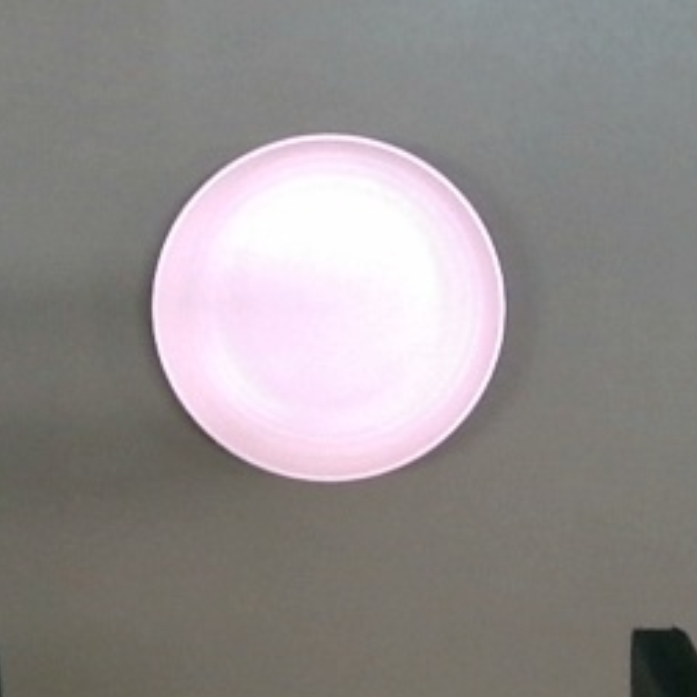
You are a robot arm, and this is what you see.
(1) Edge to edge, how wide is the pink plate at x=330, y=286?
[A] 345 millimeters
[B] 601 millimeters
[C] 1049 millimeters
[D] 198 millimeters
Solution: D
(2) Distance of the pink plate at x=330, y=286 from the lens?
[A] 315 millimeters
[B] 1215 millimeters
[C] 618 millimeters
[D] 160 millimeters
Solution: C
